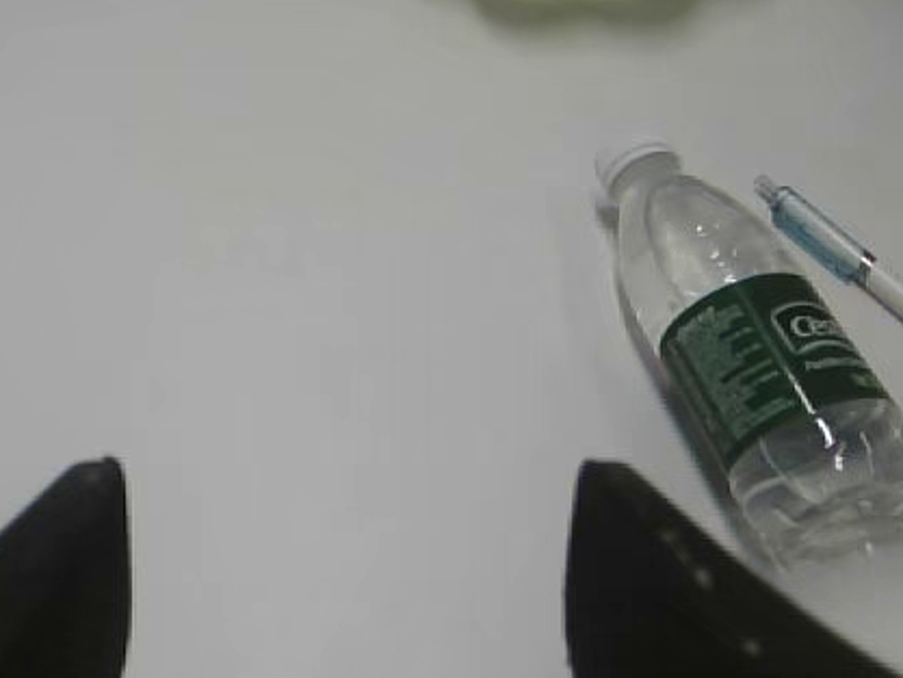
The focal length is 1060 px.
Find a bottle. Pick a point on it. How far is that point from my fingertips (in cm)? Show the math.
Where the fingertips would meet: pixel (340, 533), depth ≈ 12.0 cm
Bottle: pixel (823, 458), depth ≈ 33.5 cm
Forward = object depth − fingertip depth = 33.5 − 12.0 = 21.5 cm
Right of the fingertips ≈ 15.5 cm
Down from the fingertips ≈ 3.2 cm
Straight-line distance = √(forward² + right² + down²) = √(21.5² + 15.5² + 3.2²) = 26.7 cm
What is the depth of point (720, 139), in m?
0.497
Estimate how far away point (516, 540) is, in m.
0.371
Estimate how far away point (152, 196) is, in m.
0.490
